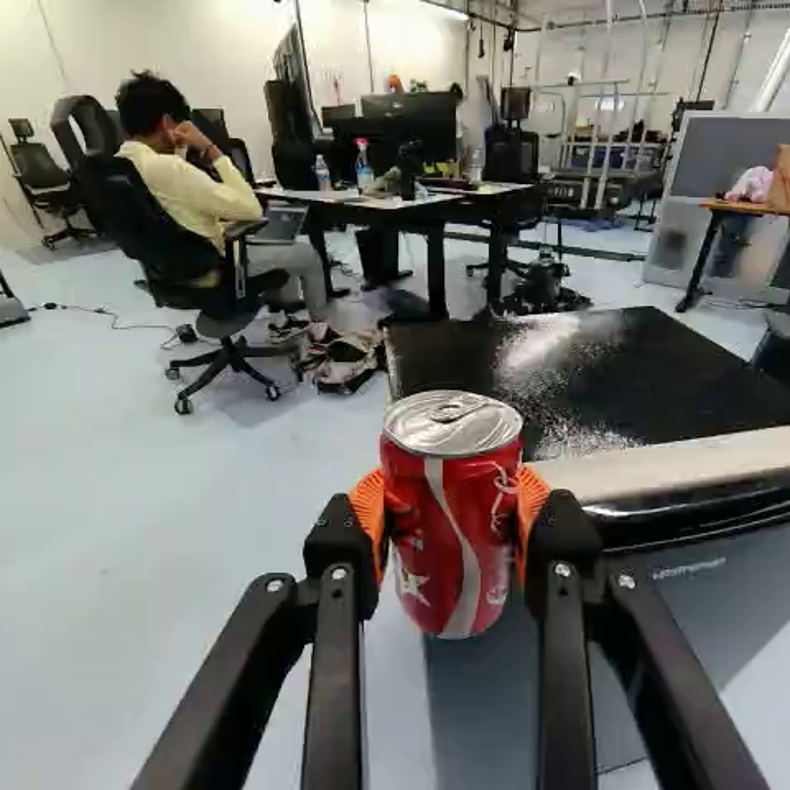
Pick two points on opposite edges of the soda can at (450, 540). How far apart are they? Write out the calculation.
Actual size ≈ 11.2 cm
Endpoints: (450, 390), (450, 637)
Apparent size = 637 - 390 = 247 px
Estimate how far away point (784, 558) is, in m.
0.37
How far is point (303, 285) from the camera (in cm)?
202.0
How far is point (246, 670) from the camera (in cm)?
9.7
